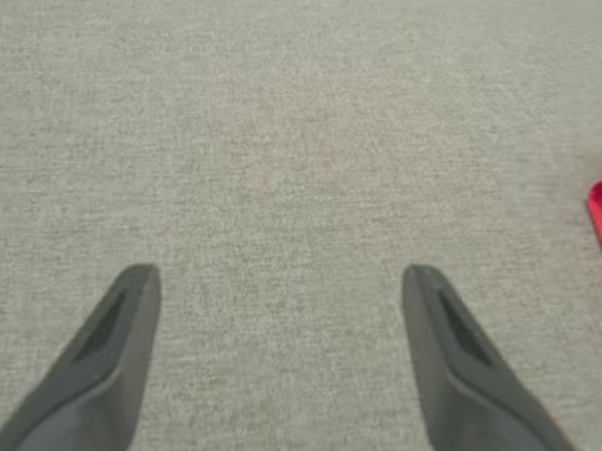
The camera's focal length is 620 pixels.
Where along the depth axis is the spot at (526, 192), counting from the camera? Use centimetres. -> Roughly 22.9 cm from the viewpoint.
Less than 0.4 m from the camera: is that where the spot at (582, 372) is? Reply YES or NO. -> YES
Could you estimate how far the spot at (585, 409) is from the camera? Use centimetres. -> About 16.8 cm from the camera.
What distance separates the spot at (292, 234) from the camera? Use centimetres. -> The spot at (292, 234) sits about 19.9 cm away.
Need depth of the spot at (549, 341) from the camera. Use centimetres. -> Looks like 18.1 cm.
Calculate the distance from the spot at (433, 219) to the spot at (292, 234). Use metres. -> It's about 0.049 m.
